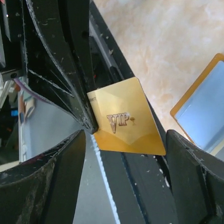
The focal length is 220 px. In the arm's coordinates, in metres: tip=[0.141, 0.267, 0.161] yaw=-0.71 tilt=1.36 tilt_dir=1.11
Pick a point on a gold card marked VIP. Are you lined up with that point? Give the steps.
Gold card marked VIP: at (126, 118)
Spot straight below the gripper: (139, 137)
Offset right in the image ~ -0.005 m
Offset up in the image ~ 0.013 m
Image right, in the arm's axes = (cos(yaw), sin(yaw)) = (cos(-0.71), sin(-0.71)) = (0.758, -0.652)
Image up, in the arm's axes = (-sin(yaw), cos(yaw)) = (0.652, 0.758)
Move = offset right * image right + offset up * image up = -0.005 * (0.758, -0.652) + 0.013 * (0.652, 0.758) = (0.005, 0.013) m
Goal = tip + move = (0.141, 0.267) + (0.005, 0.013) = (0.146, 0.280) m
Length of the move = sqrt(0.005**2 + 0.013**2) = 0.014 m
Lined up (within 0.02 m)? 0.014 < 0.02, so yes
